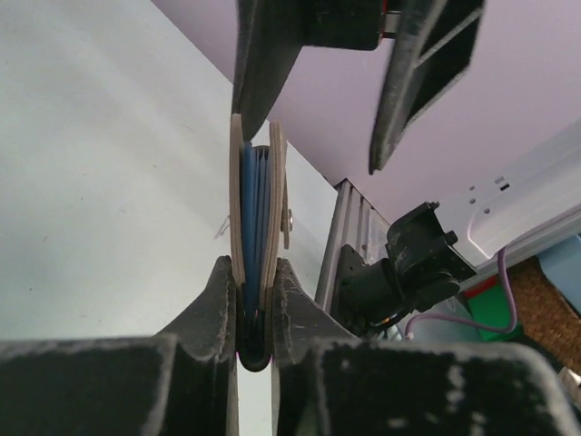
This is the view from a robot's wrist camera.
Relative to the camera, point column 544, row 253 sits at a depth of 29in.
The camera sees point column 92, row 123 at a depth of 13in.
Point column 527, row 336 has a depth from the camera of 29in.
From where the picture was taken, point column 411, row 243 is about 16in away.
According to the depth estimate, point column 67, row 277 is 10in from the camera.
